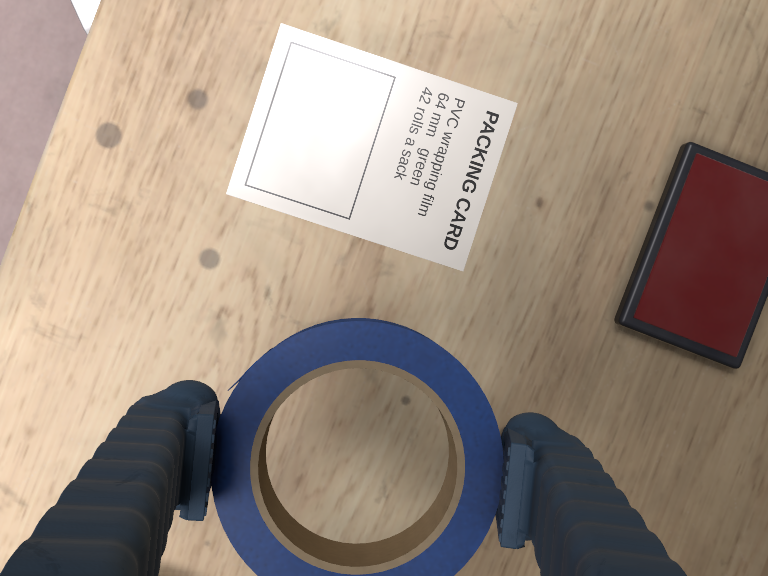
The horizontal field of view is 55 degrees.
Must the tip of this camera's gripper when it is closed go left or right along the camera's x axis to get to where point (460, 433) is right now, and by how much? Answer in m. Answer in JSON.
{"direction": "right", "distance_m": 0.040}

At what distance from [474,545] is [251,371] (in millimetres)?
109

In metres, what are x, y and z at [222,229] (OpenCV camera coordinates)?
(-0.090, -0.033, 0.412)

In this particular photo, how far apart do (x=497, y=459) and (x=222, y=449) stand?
10.5 centimetres

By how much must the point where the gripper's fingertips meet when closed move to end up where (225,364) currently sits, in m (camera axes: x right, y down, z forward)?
(-0.078, -0.025, 0.118)

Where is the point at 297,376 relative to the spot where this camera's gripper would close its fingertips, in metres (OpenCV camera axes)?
(-0.023, -0.035, -0.014)

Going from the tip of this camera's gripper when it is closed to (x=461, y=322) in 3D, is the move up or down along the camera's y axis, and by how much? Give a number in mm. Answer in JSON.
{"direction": "up", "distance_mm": 49}

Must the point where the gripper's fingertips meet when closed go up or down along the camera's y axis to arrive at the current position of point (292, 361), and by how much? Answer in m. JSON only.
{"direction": "up", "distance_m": 0.040}

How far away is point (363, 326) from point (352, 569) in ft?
0.305

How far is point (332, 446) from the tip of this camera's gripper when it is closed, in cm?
12.5

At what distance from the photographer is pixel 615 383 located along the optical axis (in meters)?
0.423

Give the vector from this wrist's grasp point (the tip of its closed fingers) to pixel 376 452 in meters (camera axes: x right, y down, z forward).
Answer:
(0.006, 0.025, 0.123)

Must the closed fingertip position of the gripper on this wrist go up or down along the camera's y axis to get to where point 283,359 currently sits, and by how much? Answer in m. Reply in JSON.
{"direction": "up", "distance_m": 0.041}

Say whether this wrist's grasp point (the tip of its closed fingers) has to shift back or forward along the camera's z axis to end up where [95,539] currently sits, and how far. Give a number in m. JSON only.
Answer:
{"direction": "back", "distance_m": 0.153}

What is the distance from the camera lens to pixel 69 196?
1.337 ft

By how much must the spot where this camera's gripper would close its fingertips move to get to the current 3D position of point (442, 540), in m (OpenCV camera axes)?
(0.033, 0.029, -0.012)

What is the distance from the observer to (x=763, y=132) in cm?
42.4

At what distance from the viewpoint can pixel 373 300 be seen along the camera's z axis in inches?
16.39

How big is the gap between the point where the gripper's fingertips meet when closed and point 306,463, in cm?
13.0

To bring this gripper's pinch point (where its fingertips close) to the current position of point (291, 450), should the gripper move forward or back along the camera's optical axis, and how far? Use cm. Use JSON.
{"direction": "forward", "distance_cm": 12.1}
